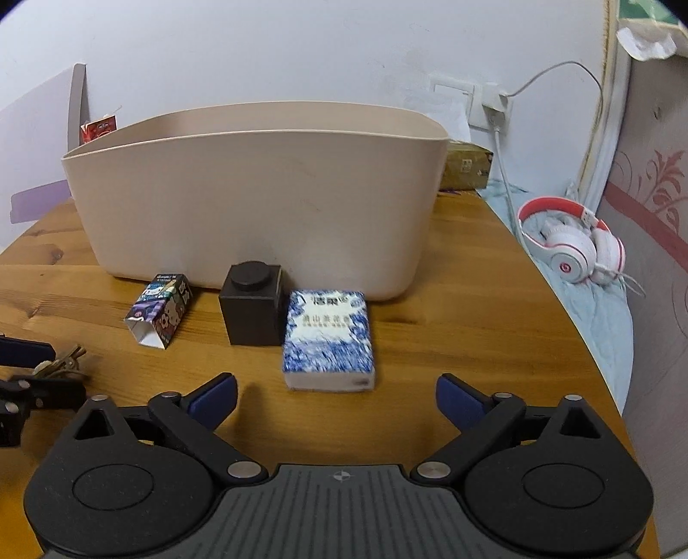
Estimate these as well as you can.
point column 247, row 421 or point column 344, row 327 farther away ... Point column 344, row 327
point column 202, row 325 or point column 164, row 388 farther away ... Point column 202, row 325
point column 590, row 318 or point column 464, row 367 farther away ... Point column 590, row 318
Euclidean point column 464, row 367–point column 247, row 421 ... 5.2 inches
